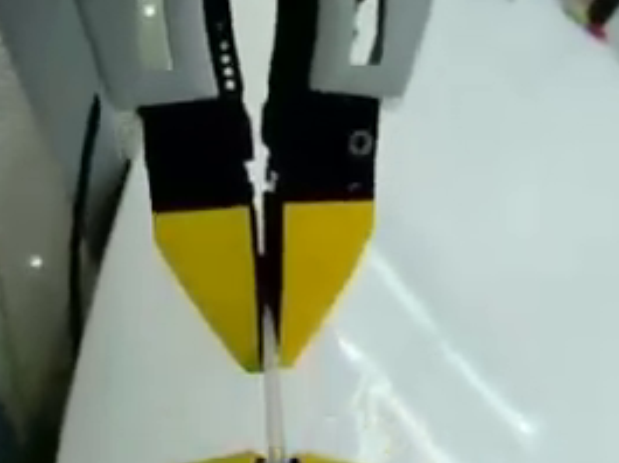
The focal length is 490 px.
### What's the camera-distance offset of the point at <498, 78> beyond the point at <538, 319>?
About 25.7 centimeters.

### depth of the point at <286, 351>
About 12.2 centimeters.

### Say the depth of the point at <344, 213>.
About 10.9 centimeters.

### Estimate how far from the lens the point at <183, 47> is.
About 9.4 centimeters.

### Which has the larger depth value, the point at <204, 97> or the point at <419, 94>?
The point at <419, 94>.

### Between the point at <204, 97> and the point at <286, 351>, how far is it?
About 6.5 centimeters.

